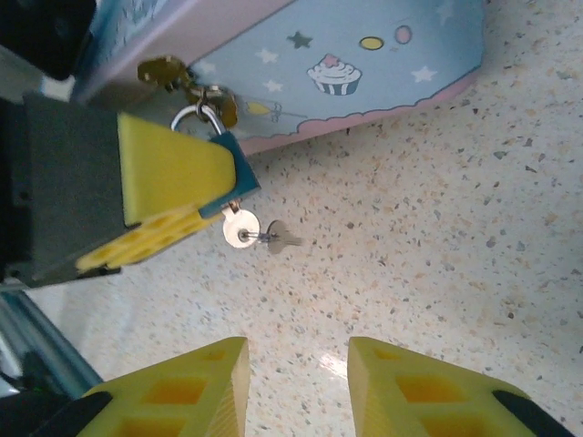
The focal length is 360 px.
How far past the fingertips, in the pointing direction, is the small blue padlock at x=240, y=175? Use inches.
Approx. 2.2 in
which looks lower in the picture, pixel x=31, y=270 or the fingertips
The fingertips
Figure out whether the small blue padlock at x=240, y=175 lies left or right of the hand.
Left
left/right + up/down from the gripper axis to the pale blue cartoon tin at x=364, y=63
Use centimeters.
2.0 cm to the right / 6.8 cm up
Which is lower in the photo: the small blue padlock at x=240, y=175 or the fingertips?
The fingertips
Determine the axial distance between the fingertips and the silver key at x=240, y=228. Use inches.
Approx. 1.9 in
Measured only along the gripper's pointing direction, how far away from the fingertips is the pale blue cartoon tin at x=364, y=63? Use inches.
Approx. 2.0 in
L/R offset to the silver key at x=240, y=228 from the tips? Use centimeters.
2.1 cm to the left
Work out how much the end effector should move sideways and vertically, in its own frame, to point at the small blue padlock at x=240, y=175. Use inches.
0.8 in to the left / 1.2 in up
